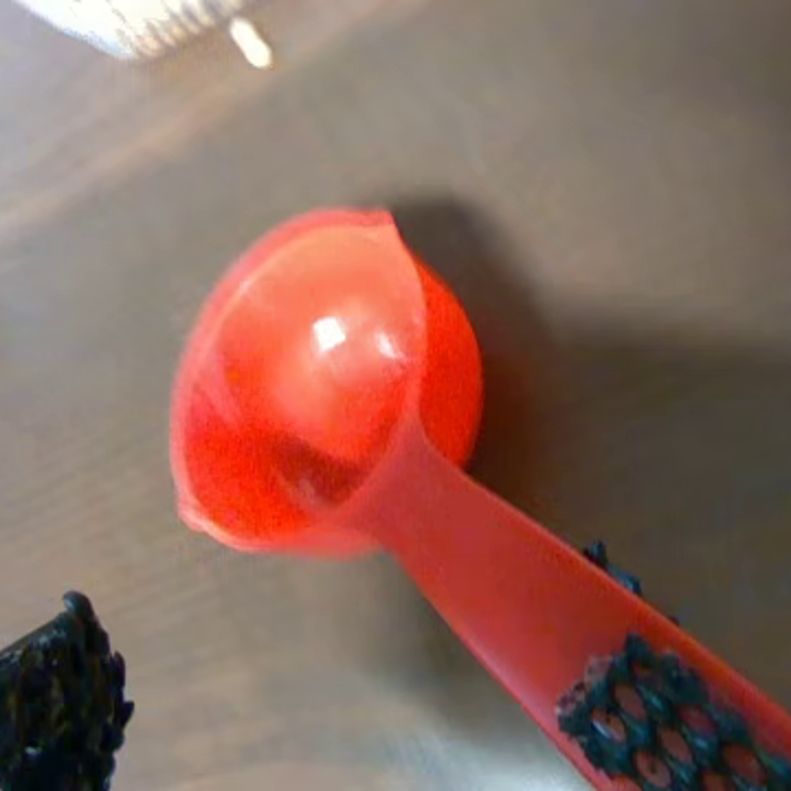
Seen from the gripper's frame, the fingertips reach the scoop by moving 25 millimetres to the left, 7 millimetres up and 65 millimetres forward.
